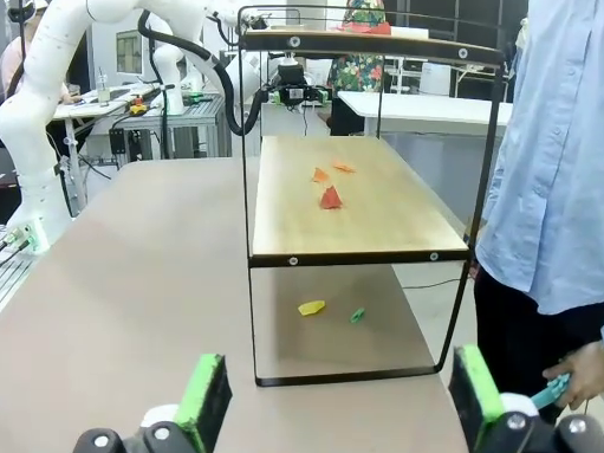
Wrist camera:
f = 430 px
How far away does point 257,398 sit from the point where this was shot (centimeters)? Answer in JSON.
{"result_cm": 41.9}

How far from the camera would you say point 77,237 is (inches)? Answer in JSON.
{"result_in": 29.0}

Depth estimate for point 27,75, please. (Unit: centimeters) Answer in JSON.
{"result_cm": 76.1}

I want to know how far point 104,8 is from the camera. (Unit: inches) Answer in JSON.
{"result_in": 29.1}

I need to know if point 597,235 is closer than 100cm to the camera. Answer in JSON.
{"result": true}

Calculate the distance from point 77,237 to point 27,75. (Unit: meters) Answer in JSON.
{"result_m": 0.393}

